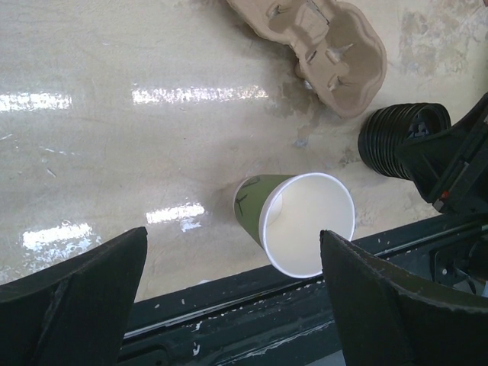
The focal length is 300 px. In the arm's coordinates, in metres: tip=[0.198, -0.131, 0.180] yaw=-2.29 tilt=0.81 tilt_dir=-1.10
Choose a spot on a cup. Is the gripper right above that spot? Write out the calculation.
Cup: pixel (284, 211)
Where the gripper would land: (178, 192)
Error right in the picture ≈ 0.119 m
Error up in the picture ≈ -0.027 m
Picture right, in the arm's axes = (cos(yaw), sin(yaw)) = (cos(-2.29), sin(-2.29)) = (-0.659, -0.752)
Picture up, in the arm's axes = (-sin(yaw), cos(yaw)) = (0.752, -0.659)
Move = error right · picture right + error up · picture up = 0.119 · (-0.659, -0.752) + (-0.027) · (0.752, -0.659) = (-0.099, -0.072) m
Target = tip + move = (0.198, -0.131) + (-0.099, -0.072) = (0.099, -0.203) m
Distance to move = √((-0.099)² + (-0.072)²) = 0.122 m
Lined up (within 0.02 m)? 0.122 ≥ 0.02, so no
